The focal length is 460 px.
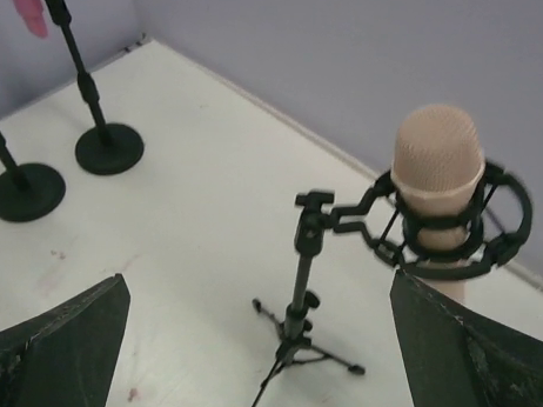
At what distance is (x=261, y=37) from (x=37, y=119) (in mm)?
417

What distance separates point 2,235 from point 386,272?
0.553 metres

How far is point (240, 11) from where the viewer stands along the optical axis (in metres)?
0.760

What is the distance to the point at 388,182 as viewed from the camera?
306mm

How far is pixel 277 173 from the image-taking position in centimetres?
75.3

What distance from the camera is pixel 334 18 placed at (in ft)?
2.100

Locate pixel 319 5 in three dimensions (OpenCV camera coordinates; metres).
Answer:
(0.066, -0.273, 0.647)

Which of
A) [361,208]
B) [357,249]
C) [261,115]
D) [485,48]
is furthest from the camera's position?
[261,115]

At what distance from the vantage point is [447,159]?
235 mm

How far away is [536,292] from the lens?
632 mm

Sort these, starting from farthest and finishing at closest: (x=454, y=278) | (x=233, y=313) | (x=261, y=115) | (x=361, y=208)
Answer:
(x=261, y=115), (x=233, y=313), (x=361, y=208), (x=454, y=278)

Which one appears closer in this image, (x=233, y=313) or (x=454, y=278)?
(x=454, y=278)

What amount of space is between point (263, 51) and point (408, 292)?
2.327 ft

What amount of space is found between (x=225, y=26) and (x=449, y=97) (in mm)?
413

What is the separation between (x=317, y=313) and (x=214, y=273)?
0.152m

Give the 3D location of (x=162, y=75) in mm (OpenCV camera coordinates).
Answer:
(-208, -243, 895)

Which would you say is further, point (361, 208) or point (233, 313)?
point (233, 313)

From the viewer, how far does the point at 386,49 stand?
613mm

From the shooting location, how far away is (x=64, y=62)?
2.951 feet

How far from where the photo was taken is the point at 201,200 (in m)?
0.714

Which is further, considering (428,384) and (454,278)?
(454,278)

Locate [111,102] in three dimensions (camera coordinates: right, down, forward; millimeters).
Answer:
(-290, -181, 846)

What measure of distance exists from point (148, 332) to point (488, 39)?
532mm
